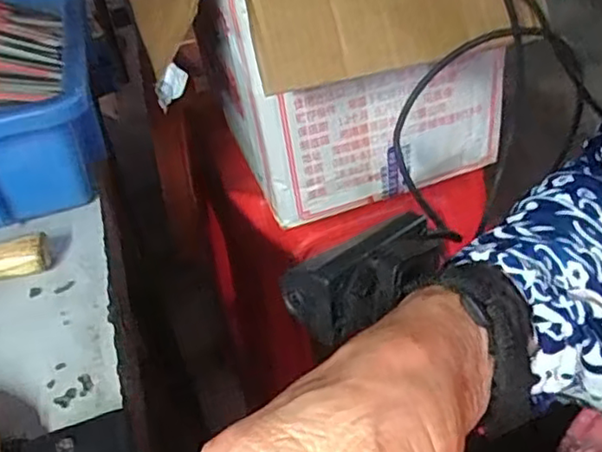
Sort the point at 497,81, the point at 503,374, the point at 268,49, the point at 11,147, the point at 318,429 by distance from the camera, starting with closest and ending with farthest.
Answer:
1. the point at 318,429
2. the point at 503,374
3. the point at 11,147
4. the point at 268,49
5. the point at 497,81

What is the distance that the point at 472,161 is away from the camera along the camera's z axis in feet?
1.98

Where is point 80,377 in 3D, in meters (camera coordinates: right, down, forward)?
(-0.100, 0.069, 0.289)

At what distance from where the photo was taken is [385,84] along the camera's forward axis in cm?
52.4

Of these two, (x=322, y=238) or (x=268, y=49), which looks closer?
(x=268, y=49)

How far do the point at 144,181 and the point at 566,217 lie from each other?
1.47 meters

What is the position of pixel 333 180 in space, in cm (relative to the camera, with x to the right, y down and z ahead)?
(2.8, -4.0, 56.7)

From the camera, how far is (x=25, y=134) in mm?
350

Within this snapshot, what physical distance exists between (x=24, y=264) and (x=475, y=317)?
0.24 m

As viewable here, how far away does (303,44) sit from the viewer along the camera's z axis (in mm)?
441

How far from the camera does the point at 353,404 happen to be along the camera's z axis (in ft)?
0.60

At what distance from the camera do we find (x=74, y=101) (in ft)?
1.14

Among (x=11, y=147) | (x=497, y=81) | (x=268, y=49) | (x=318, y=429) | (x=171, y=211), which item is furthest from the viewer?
(x=171, y=211)

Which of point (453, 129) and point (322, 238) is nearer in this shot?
point (453, 129)

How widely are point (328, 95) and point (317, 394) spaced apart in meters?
0.36

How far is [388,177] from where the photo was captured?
0.58m

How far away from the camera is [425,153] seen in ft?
1.89

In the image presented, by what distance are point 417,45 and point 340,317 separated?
25.8cm

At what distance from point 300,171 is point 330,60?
0.13 meters

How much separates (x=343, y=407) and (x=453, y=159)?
1.446 feet

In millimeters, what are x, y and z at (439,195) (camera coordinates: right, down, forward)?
(144, -32, 678)

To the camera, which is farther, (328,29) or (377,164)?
(377,164)

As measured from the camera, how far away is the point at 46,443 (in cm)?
24.9
